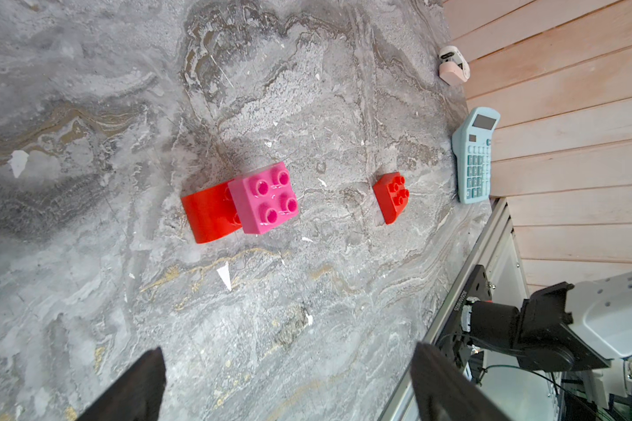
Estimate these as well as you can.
Prompt: Which direction, right or left, would a camera pan that heads away from the rounded red brick located at (207,216)?
[A] right
[B] left
Response: A

Prompt: Which side of the rounded red brick located at (207,216) would you tap to send it toward the middle of the picture, right or left?
[A] left
[B] right
Response: A

